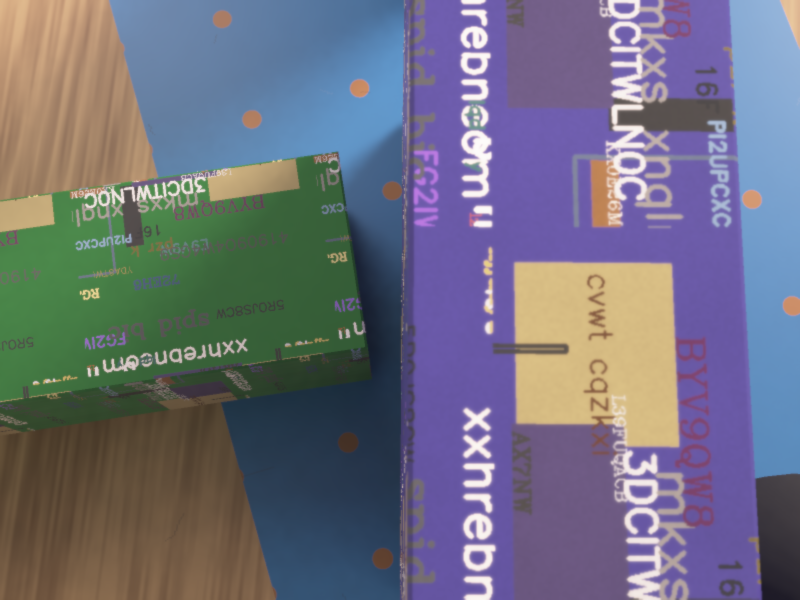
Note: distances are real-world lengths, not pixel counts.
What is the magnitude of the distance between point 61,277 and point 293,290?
7.9 cm

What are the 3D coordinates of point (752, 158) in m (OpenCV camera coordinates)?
(0.144, -0.058, 0.494)

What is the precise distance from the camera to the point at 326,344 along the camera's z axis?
0.403 m

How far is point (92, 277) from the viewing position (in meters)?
0.408

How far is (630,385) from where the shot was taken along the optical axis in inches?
7.05

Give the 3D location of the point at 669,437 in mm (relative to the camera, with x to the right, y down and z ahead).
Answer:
(40, 20, 178)

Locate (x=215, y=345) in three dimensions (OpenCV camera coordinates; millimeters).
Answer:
(-62, 15, 403)

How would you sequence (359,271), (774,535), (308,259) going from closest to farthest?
(774,535), (308,259), (359,271)

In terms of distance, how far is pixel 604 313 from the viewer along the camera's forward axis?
18.1cm

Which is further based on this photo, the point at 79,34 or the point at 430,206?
the point at 79,34

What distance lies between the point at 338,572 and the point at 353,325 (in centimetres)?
11.0

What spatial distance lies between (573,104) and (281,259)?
232mm

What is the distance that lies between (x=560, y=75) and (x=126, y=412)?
1.018 feet

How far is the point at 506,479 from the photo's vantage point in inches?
6.94

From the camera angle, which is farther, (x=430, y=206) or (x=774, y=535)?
(x=774, y=535)

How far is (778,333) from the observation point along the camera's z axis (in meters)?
0.479

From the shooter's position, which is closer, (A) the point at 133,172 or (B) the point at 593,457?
(B) the point at 593,457

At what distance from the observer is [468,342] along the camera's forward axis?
7.10 inches

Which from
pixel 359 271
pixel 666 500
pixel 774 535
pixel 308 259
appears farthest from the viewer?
pixel 359 271

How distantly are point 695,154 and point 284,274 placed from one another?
23.8 centimetres

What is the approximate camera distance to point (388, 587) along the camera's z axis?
45.8 centimetres

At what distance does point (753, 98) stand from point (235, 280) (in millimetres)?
234

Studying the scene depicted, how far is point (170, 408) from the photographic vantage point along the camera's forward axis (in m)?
0.467
